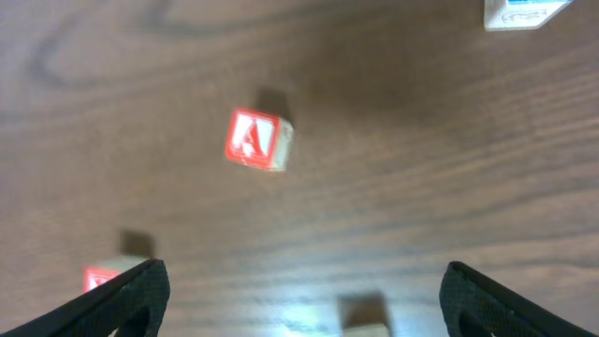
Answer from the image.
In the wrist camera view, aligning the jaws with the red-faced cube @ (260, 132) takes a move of 2 centimeters left and 1 centimeter up.
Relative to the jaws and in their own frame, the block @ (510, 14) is 11 centimeters right, 8 centimeters up and 11 centimeters forward.
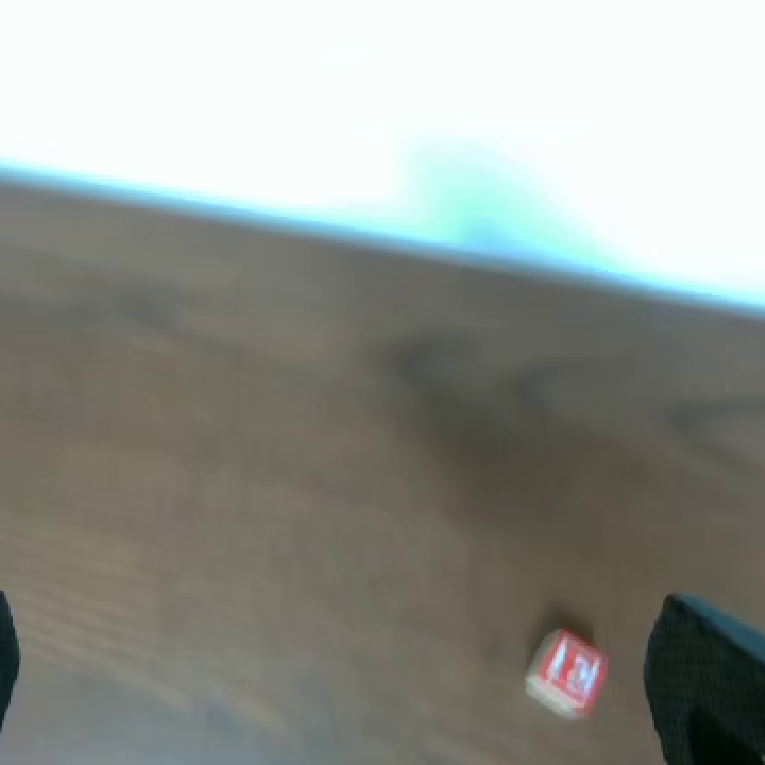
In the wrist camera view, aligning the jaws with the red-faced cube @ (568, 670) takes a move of 13 centimeters right and 23 centimeters down.
